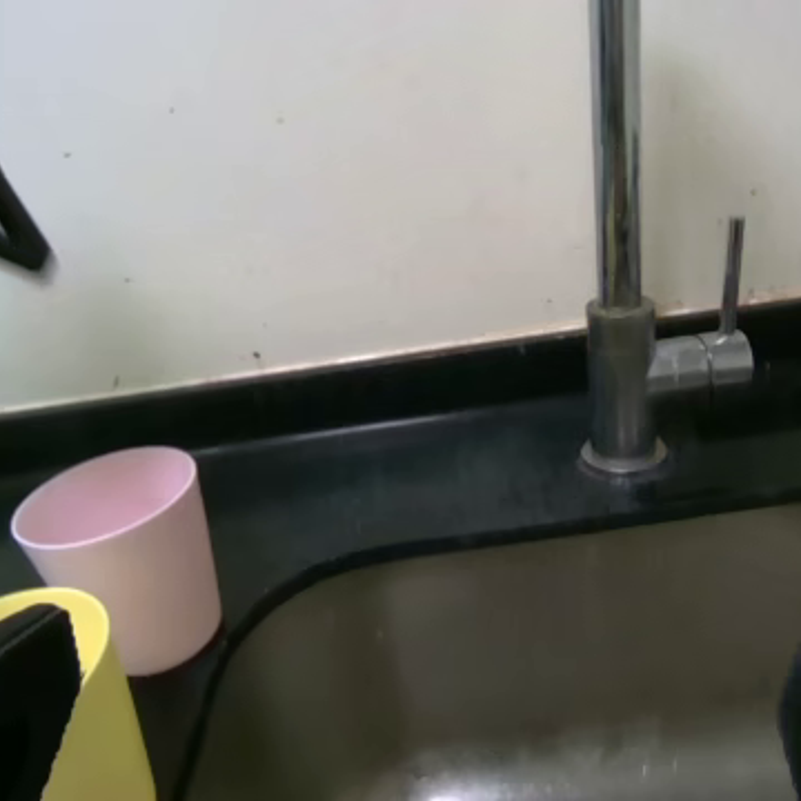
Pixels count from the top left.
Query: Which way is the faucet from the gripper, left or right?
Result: right
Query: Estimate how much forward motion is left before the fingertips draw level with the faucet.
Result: 11.7 in
